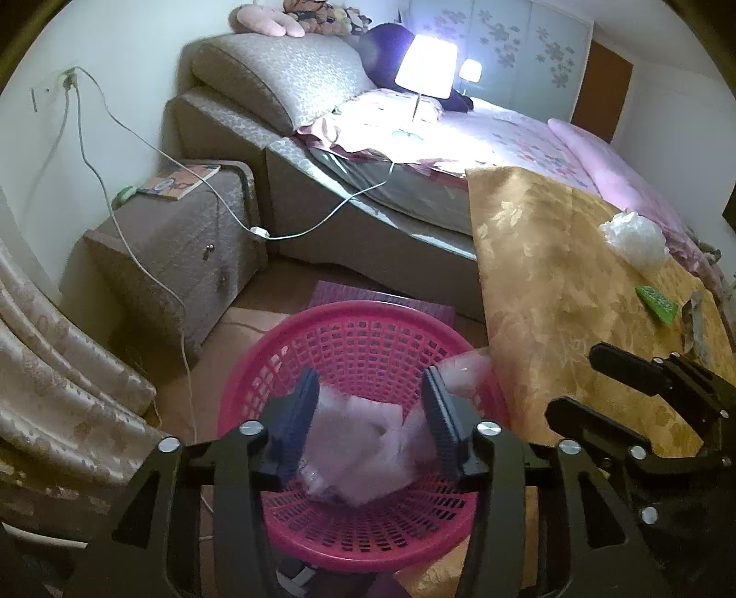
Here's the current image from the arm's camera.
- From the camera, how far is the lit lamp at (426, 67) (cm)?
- about 55.6 cm
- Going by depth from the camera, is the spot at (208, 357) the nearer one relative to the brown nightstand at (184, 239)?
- no
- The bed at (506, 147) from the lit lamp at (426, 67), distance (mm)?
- about 484 mm
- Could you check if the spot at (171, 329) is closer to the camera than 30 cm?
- no
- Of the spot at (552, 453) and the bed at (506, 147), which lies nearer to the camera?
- the spot at (552, 453)
